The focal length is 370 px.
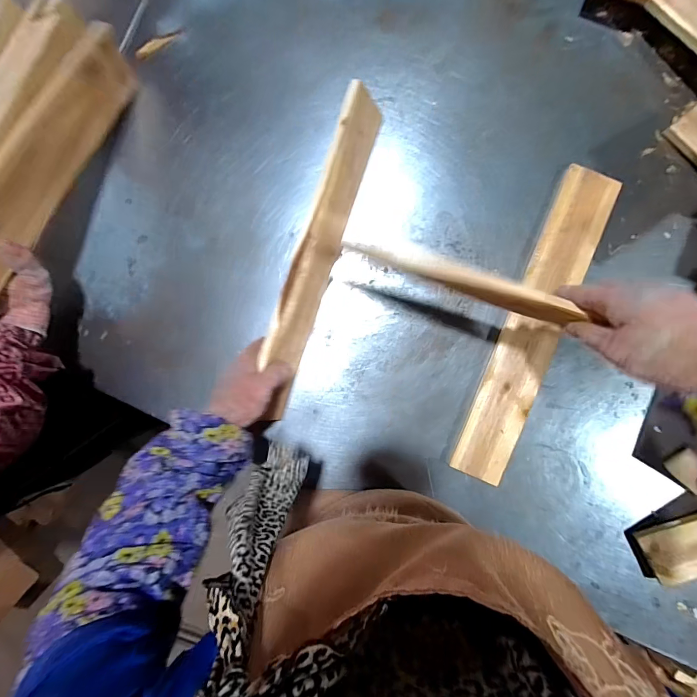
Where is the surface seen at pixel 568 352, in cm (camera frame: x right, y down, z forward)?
(33.6, 0.6, 56.6)

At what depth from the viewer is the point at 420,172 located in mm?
567

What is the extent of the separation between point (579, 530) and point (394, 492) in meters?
0.32

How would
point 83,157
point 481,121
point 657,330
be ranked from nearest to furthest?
point 657,330, point 83,157, point 481,121

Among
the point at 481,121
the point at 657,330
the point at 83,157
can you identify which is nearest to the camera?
the point at 657,330

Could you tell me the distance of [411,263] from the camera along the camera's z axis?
0.57 m

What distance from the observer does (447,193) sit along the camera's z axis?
0.57 meters

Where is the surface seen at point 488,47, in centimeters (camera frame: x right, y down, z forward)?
(20.9, -45.1, 55.8)

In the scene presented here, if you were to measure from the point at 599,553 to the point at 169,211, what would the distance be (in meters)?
0.83

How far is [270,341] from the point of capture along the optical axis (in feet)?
1.65

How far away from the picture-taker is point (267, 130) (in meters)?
0.57

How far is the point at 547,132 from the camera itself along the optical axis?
1.864 ft

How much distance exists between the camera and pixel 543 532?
557mm

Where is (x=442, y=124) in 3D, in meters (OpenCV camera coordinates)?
(0.143, -0.341, 0.565)

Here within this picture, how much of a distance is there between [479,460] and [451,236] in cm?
34.3

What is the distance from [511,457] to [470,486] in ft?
0.25

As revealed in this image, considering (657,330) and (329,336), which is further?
(329,336)

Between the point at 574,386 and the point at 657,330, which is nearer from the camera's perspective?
the point at 657,330

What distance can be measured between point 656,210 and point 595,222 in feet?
0.35

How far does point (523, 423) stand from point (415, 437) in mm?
161

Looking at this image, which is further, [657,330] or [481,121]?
[481,121]

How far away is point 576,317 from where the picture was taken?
38.7 cm

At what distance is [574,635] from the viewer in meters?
0.21
